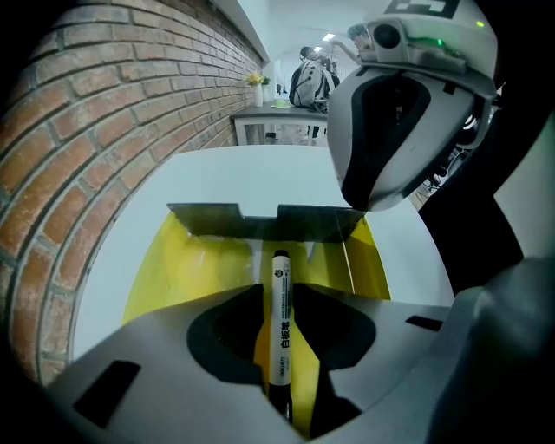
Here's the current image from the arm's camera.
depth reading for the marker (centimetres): 9.4
